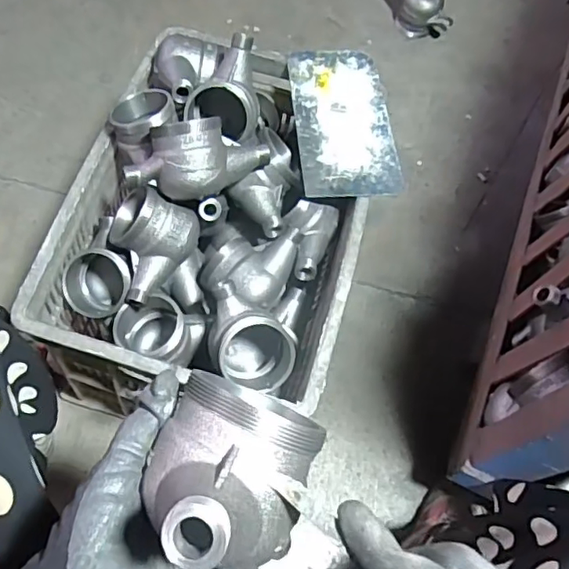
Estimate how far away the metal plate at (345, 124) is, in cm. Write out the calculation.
Opposite edges: (336, 51), (354, 197)
Actual span ≈ 19.1 cm
Apparent span = √((354 - 336)² + (197 - 51)²) = 147 px
Focal length ≈ 570 px
Distance = focal length · actual span / apparent span = 570 · 19.1 / 147 = 74.1 cm
